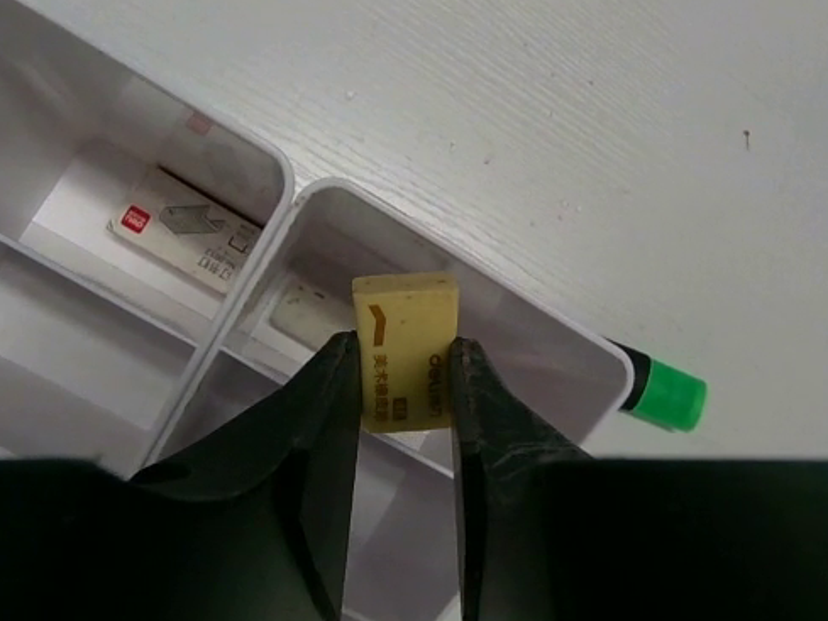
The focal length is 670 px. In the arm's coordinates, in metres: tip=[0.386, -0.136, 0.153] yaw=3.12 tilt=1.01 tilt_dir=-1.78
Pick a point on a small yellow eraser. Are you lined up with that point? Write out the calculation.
Small yellow eraser: pixel (405, 312)
Where the gripper would land if lowered vertically: (407, 351)
Offset right in the picture ≈ -0.004 m
Offset up in the picture ≈ 0.008 m
Picture right, in the arm's axes = (cos(yaw), sin(yaw)) = (cos(3.12), sin(3.12)) = (-1.000, 0.022)
Picture up, in the arm's axes = (-sin(yaw), cos(yaw)) = (-0.022, -1.000)
Move = offset right * picture right + offset up * picture up = -0.004 * (-1.000, 0.022) + 0.008 * (-0.022, -1.000) = (0.004, -0.008) m
Goal = tip + move = (0.386, -0.136) + (0.004, -0.008) = (0.390, -0.144) m
Length of the move = sqrt(0.004^2 + (-0.008)^2) = 0.009 m
Lined up (within 0.02 m)? 0.009 < 0.02, so yes
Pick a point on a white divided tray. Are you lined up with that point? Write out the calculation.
White divided tray: pixel (537, 324)
Where the gripper would land if lowered vertically: (407, 351)
Offset right in the picture ≈ 0.038 m
Offset up in the picture ≈ 0.007 m
Picture right, in the arm's axes = (cos(yaw), sin(yaw)) = (cos(3.12), sin(3.12)) = (-1.000, 0.022)
Picture up, in the arm's axes = (-sin(yaw), cos(yaw)) = (-0.022, -1.000)
Move = offset right * picture right + offset up * picture up = 0.038 * (-1.000, 0.022) + 0.007 * (-0.022, -1.000) = (-0.038, -0.006) m
Goal = tip + move = (0.386, -0.136) + (-0.038, -0.006) = (0.348, -0.142) m
Length of the move = sqrt((-0.038)^2 + (-0.006)^2) = 0.038 m
Lined up (within 0.02 m)? 0.038 >= 0.02, so no
